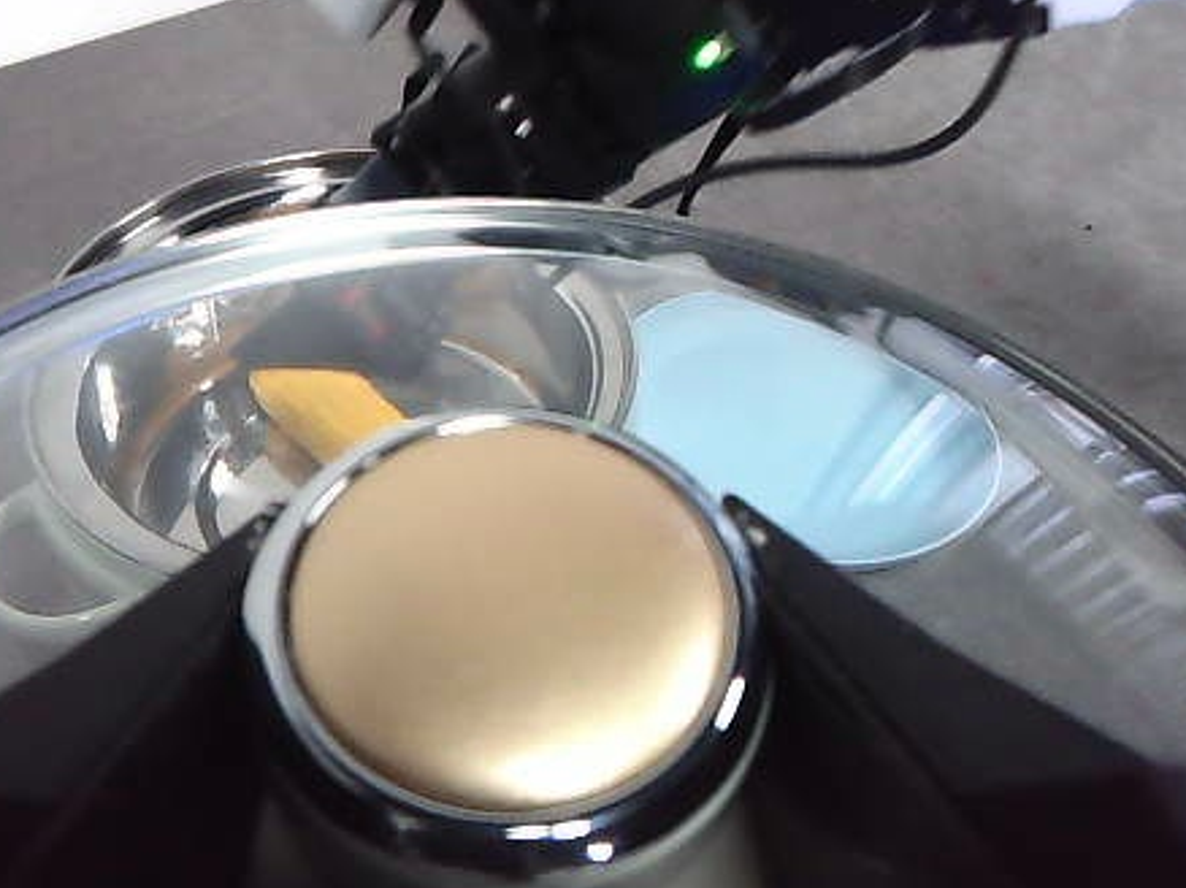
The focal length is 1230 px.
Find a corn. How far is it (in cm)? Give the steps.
Pixel: (326, 412)
Edges: (284, 439), (352, 372)
Size in pixels = sqrt((352 - 284)^2 + (439 - 372)^2) = 95 px
Physical size: about 1.5 cm
Depth = focal length * physical size / size in pixels = 1230 * 1.5 / 95 = 19.4 cm
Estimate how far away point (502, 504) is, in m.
0.104
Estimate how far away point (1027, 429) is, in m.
0.182
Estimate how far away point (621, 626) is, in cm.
9.5
